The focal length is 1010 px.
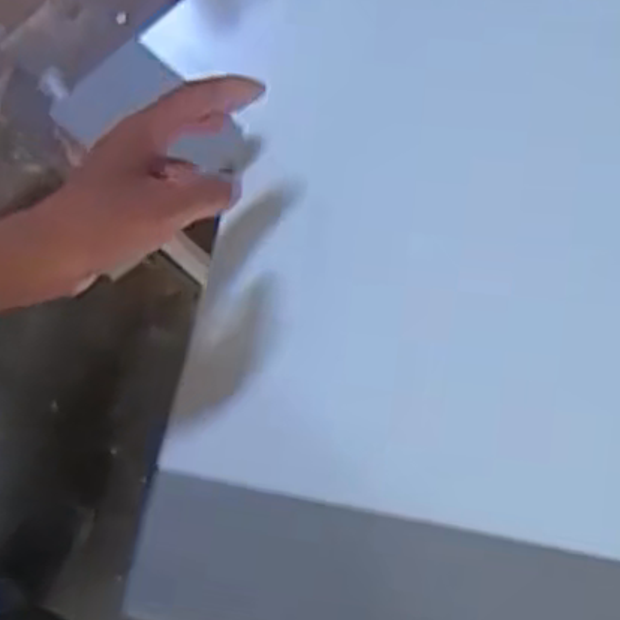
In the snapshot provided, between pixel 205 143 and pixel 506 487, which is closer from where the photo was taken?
pixel 205 143

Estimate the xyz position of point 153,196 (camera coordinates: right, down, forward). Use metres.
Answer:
(-0.081, -0.058, 0.523)

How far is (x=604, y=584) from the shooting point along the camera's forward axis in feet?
1.753

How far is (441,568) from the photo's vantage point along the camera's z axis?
0.545 metres

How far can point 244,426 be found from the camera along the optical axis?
0.796 metres

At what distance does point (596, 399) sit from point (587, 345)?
0.133 ft

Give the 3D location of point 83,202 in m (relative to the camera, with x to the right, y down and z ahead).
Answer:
(-0.116, -0.054, 0.515)

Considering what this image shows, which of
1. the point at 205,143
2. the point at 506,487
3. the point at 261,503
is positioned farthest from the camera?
the point at 506,487

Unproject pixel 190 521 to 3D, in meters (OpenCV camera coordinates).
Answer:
(-0.067, 0.119, 0.561)

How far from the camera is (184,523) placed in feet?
1.839

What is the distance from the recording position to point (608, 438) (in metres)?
0.748

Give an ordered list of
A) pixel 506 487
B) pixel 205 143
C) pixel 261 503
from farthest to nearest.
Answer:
pixel 506 487, pixel 205 143, pixel 261 503

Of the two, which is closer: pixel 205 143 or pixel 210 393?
pixel 210 393

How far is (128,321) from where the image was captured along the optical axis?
146.7 centimetres

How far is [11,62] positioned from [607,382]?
0.508 m

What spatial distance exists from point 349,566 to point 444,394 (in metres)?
0.256

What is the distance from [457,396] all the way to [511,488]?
0.080 m

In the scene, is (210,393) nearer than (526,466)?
Yes

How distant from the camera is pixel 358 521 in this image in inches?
21.82

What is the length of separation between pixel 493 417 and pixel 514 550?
23.2cm

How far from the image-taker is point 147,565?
554 mm

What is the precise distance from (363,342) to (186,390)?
23.1 cm

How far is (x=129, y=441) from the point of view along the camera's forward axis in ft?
4.725
